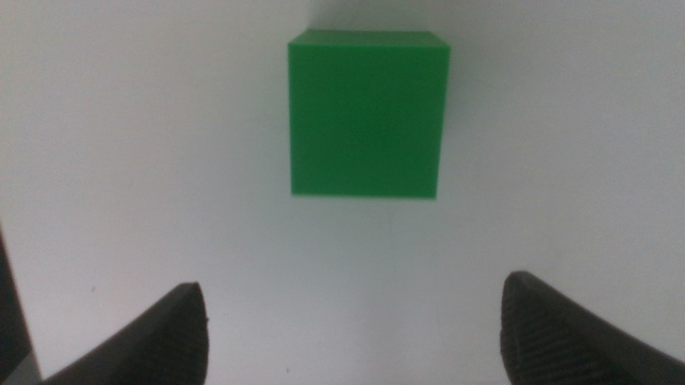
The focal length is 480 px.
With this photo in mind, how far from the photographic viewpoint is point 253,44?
7.60 inches

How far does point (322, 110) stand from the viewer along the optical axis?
0.487 ft

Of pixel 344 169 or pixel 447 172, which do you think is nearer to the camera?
pixel 344 169

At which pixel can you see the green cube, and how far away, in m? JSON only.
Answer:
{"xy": [367, 116], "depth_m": 0.148}

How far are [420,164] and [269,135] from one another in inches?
3.12

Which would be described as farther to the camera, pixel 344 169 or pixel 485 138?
pixel 485 138

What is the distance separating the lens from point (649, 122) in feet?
0.65

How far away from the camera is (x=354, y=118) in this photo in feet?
0.49

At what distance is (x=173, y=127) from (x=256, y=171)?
3.9 centimetres

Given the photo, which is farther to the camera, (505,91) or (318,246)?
(318,246)

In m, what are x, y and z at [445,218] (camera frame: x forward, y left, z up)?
(0.219, -0.044, -0.011)

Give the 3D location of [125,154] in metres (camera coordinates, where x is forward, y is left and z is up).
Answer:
(0.212, 0.097, 0.018)

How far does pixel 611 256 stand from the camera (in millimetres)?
222

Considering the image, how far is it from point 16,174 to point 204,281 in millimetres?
96

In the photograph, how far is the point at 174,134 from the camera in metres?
0.21

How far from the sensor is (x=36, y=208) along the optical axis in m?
0.22

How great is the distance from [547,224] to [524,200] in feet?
0.05

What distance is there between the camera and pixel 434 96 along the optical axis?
0.479 feet
